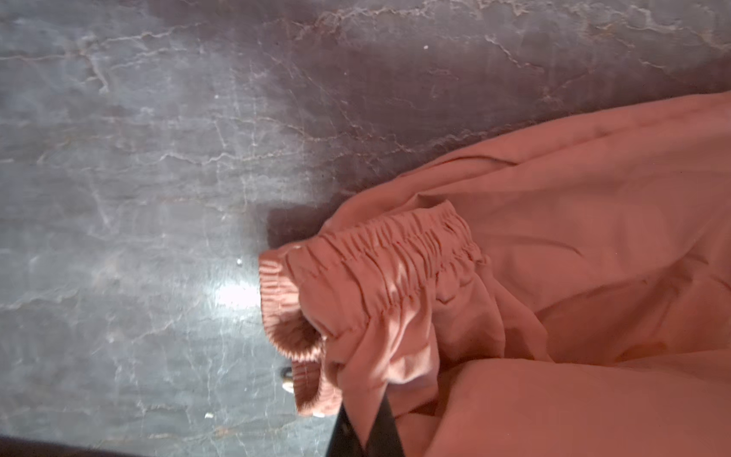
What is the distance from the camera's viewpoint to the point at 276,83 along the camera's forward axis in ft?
0.514

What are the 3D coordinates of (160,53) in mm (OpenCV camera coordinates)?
(-101, -80, 141)

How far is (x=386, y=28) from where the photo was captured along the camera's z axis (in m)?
0.159

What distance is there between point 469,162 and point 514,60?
0.216 ft

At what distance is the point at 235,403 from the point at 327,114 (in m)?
0.210

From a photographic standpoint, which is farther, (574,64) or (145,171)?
(574,64)

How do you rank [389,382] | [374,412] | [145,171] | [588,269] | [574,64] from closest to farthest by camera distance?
[374,412] < [389,382] < [145,171] < [574,64] < [588,269]

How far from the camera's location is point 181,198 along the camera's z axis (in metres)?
0.165

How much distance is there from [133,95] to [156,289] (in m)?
0.105

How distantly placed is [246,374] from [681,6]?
1.260 ft

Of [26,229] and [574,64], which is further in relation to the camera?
[574,64]

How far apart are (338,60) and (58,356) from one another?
23.9 centimetres

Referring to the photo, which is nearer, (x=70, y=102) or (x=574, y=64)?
(x=70, y=102)

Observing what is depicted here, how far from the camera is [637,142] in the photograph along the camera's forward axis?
19.4cm

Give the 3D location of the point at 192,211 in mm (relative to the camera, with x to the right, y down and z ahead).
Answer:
(-101, -10, 169)

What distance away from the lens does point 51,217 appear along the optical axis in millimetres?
154

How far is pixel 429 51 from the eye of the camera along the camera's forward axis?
0.168 metres

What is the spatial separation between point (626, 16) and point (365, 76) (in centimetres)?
17.7

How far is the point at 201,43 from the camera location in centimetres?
14.3

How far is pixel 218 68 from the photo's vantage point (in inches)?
5.84

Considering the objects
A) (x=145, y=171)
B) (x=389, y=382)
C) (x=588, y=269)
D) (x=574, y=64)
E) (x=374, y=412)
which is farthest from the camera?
(x=588, y=269)

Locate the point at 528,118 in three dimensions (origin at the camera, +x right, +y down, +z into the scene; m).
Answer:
(0.110, -0.070, 0.197)

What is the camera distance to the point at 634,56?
7.85 inches
